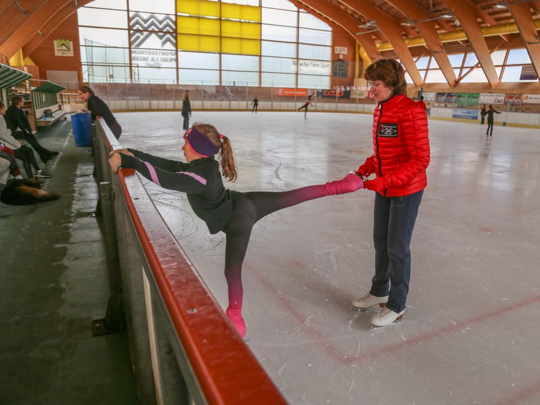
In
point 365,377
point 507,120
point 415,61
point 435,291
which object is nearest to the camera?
point 365,377

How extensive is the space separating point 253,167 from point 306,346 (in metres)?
5.94

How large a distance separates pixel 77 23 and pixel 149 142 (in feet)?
85.2

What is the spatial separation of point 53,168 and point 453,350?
831 centimetres

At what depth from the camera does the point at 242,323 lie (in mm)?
2520

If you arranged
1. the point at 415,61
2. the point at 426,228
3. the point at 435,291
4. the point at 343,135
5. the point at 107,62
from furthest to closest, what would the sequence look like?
the point at 415,61 > the point at 107,62 > the point at 343,135 > the point at 426,228 > the point at 435,291

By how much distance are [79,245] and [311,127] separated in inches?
604

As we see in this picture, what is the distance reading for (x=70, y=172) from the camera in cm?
820

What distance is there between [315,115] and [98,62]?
55.6 feet

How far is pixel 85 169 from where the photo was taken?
8562 mm

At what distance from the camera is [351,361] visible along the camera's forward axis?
232 cm

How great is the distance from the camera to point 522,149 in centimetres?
1254

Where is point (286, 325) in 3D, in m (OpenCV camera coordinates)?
(0.10, 0.78, 2.65)

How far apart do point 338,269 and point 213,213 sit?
1.61 m

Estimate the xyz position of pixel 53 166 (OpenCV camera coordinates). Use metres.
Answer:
(-4.48, -0.74, 8.68)

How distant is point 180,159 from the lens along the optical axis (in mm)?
8586

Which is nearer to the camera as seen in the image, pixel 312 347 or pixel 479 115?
pixel 312 347

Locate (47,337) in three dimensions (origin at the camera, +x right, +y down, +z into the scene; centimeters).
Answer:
(-148, 89, 278)

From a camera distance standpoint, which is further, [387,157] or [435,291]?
[435,291]

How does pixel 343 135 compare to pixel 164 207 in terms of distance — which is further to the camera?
pixel 343 135

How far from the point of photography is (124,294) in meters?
2.80

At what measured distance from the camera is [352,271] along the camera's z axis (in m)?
3.54

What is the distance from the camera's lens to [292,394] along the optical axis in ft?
6.74
